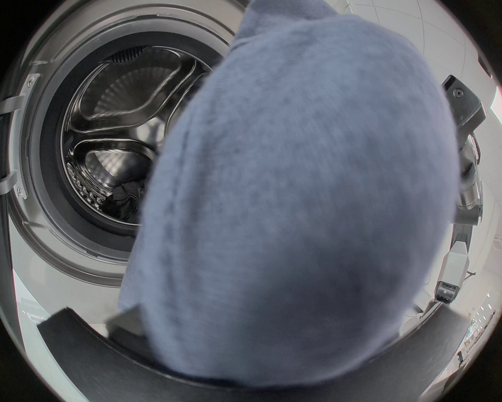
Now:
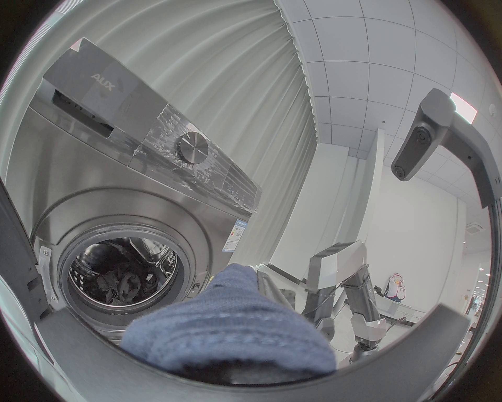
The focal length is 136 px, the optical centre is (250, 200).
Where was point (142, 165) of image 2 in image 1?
out of view
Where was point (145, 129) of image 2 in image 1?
out of view
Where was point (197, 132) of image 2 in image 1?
out of view
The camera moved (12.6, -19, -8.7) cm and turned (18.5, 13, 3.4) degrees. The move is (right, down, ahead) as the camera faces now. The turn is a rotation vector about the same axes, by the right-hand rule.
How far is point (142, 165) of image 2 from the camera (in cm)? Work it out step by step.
In image 1: out of view, so can't triangulate
Depth ≈ 17.4 cm
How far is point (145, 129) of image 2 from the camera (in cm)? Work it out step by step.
In image 1: out of view, so can't triangulate
Depth ≈ 15.6 cm
